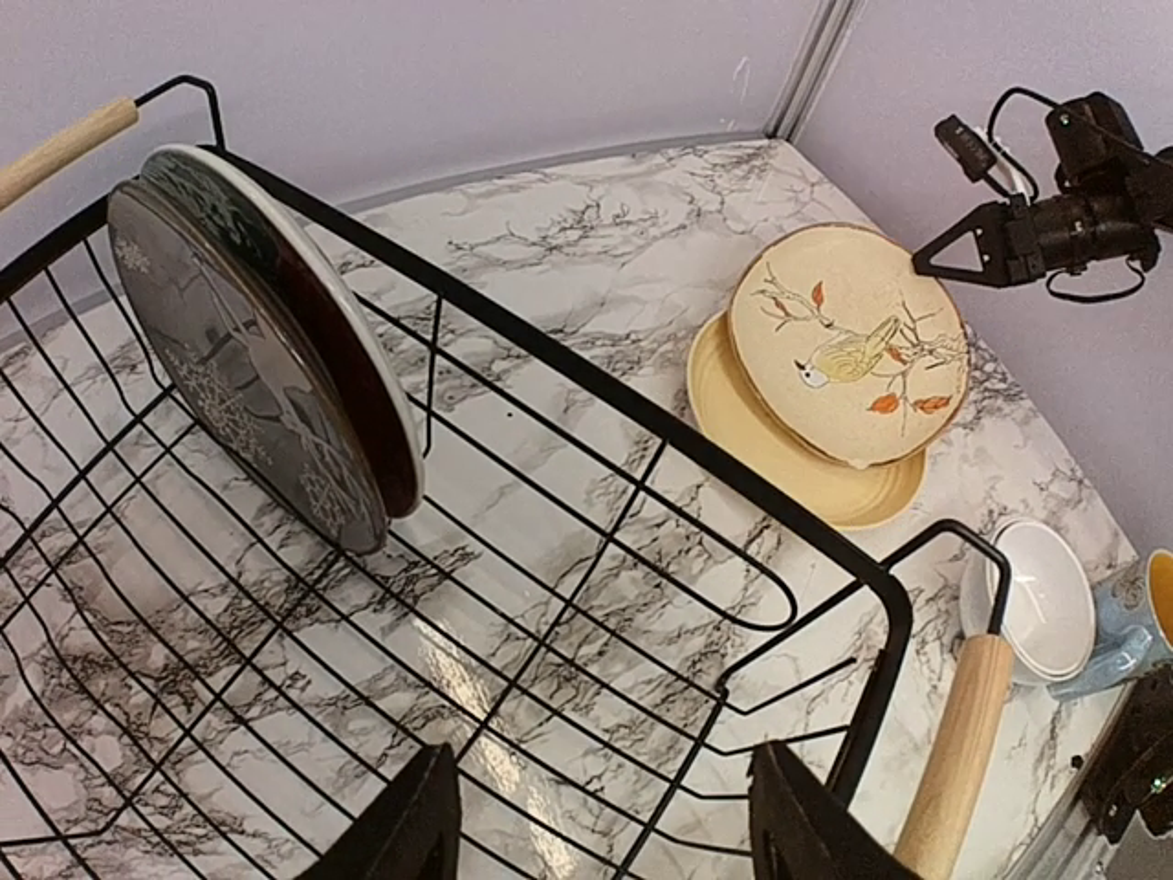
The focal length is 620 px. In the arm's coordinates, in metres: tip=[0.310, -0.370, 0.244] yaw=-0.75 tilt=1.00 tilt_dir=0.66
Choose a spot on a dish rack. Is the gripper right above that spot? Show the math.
Dish rack: at (107, 677)
Where the gripper would land: (507, 791)
Offset right in the picture ≈ -0.238 m
Offset up in the picture ≈ 0.030 m
Picture right, in the arm's axes = (cos(yaw), sin(yaw)) = (cos(-0.75), sin(-0.75)) = (0.732, -0.682)
Picture up, in the arm's axes = (-sin(yaw), cos(yaw)) = (0.682, 0.732)
Move = offset right * picture right + offset up * picture up = -0.238 * (0.732, -0.682) + 0.030 * (0.682, 0.732) = (-0.154, 0.184) m
Goal = tip + move = (0.310, -0.370) + (-0.154, 0.184) = (0.156, -0.186) m
Length of the move = sqrt((-0.154)^2 + 0.184^2) = 0.240 m
Lined up (within 0.02 m)? 0.240 >= 0.02, so no
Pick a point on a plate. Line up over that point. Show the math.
Plate: at (853, 347)
Where the gripper would land: (507, 791)
Offset right in the picture ≈ 0.243 m
Offset up in the picture ≈ 0.298 m
Picture right, in the arm's axes = (cos(yaw), sin(yaw)) = (cos(-0.75), sin(-0.75)) = (0.732, -0.682)
Picture up, in the arm's axes = (-sin(yaw), cos(yaw)) = (0.682, 0.732)
Move = offset right * picture right + offset up * picture up = 0.243 * (0.732, -0.682) + 0.298 * (0.682, 0.732) = (0.381, 0.052) m
Goal = tip + move = (0.310, -0.370) + (0.381, 0.052) = (0.691, -0.318) m
Length of the move = sqrt(0.381^2 + 0.052^2) = 0.385 m
Lined up before moving (within 0.02 m)? 0.385 >= 0.02, so no
